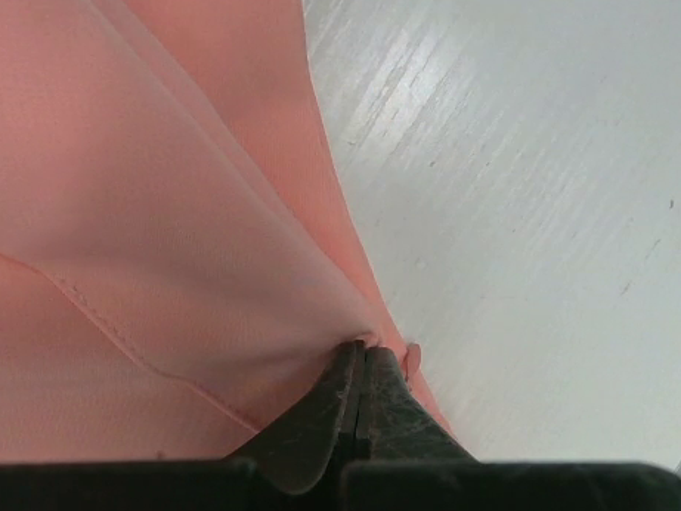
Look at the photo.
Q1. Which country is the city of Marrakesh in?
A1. Morocco

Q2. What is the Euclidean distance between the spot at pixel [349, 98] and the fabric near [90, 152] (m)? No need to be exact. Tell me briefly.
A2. Straight line: 0.06 m.

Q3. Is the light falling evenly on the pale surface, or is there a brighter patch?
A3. There is a brighter, shiny patch toward the top of the pale surface.

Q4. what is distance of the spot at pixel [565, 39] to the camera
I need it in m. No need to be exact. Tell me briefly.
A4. Roughly 0.15 m.

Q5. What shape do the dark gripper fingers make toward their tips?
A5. They taper to a narrow point.

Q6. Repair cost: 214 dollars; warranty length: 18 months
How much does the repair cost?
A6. The repair costs 214 dollars.

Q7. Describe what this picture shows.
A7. A dark gripper is touching or pinching a piece of salmon-pink fabric that lies on a scuffed, pale surface.

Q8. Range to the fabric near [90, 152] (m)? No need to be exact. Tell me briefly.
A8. Maybe 0.13 m.

